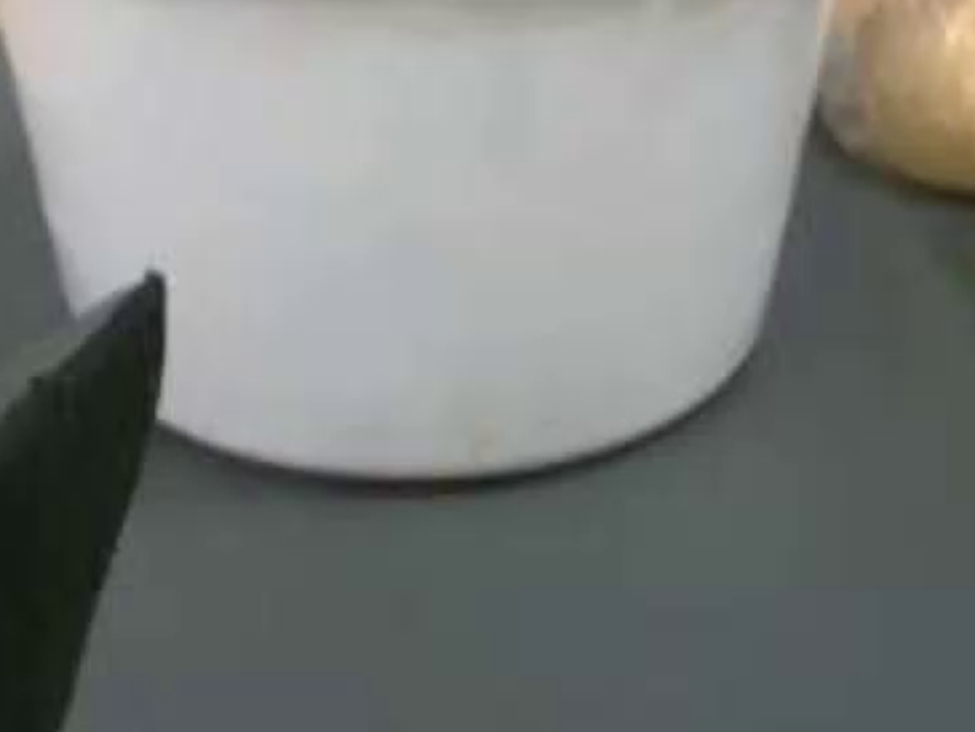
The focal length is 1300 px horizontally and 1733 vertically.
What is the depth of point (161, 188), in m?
0.27
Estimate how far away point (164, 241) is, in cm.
27.3
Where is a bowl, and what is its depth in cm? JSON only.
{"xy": [431, 116], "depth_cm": 25.6}
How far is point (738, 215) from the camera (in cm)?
30.4
